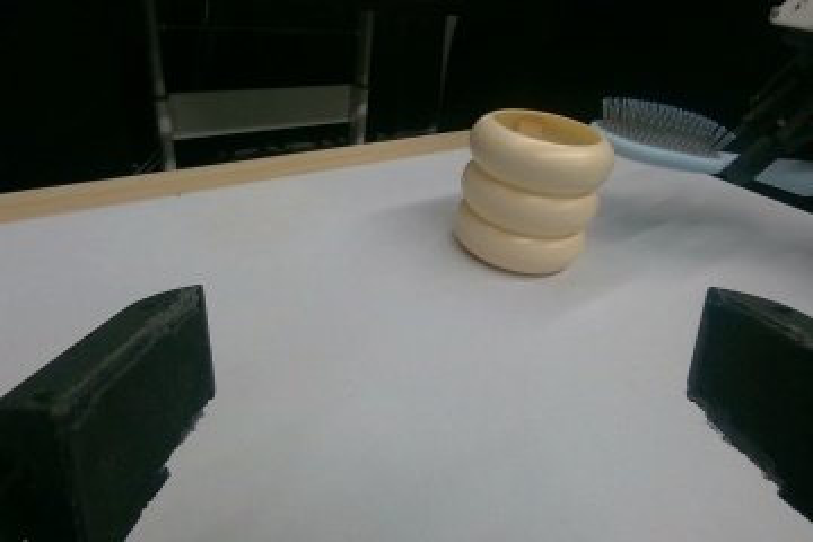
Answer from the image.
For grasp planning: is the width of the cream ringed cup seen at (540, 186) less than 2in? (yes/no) No.
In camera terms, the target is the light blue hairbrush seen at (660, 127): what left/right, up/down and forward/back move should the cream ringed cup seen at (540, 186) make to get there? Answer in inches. 5.0in right / 2.6in up / 3.6in forward.
